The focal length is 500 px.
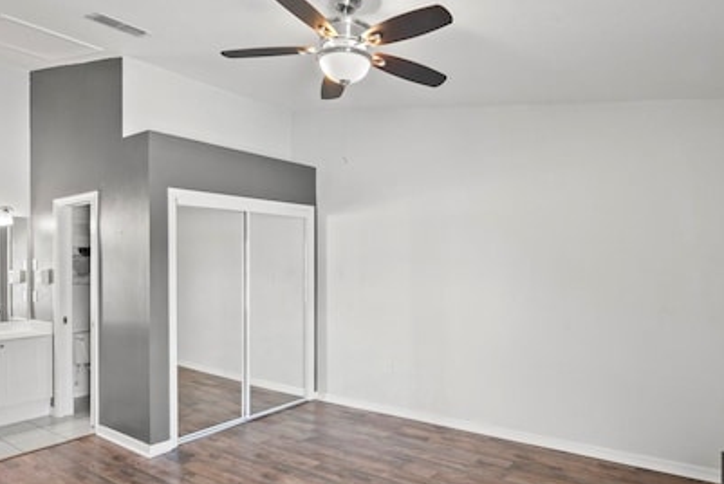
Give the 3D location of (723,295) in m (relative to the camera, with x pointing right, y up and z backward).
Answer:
(2.40, -0.36, -3.08)

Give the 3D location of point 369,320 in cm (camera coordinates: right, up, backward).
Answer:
(10, -76, -477)

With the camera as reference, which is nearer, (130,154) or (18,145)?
(130,154)

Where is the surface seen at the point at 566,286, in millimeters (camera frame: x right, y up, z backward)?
(1569, -343, -3667)

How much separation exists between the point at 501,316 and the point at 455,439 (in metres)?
1.06

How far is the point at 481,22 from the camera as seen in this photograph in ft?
8.37

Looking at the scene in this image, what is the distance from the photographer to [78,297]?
4.89m

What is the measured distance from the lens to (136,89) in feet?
13.6

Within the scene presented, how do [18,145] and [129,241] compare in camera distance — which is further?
[18,145]

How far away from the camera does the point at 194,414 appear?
4.31 metres

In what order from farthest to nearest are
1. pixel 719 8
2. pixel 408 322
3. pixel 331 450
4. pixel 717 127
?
pixel 408 322
pixel 331 450
pixel 717 127
pixel 719 8

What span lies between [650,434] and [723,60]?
2442 millimetres

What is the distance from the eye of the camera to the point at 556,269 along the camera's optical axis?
372 centimetres

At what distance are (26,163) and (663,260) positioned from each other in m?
5.61

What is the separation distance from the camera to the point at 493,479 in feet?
10.6

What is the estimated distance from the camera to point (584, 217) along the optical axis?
11.9 ft

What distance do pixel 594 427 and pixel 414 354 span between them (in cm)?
161

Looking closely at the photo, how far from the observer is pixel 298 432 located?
4.20 metres

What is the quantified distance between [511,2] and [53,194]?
14.4ft

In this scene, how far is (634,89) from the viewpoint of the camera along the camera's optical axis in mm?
3196

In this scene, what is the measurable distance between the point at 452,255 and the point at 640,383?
1.75 meters

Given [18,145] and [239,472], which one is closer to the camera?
[239,472]

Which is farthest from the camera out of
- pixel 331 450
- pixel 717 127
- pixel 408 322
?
pixel 408 322
